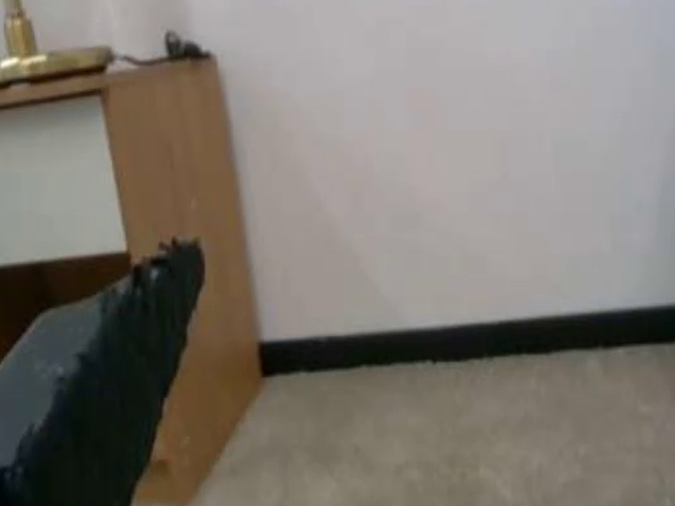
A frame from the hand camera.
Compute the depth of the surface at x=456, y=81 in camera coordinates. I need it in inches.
It's about 39.5 inches away.
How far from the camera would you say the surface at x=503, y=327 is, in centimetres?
About 105.8 centimetres.
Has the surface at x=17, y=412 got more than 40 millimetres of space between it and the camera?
Yes
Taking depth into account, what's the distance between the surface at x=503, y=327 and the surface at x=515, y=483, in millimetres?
Roughly 308 millimetres.
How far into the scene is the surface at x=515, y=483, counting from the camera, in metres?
0.783 metres from the camera.
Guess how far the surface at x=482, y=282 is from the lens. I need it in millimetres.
1056 millimetres or so.
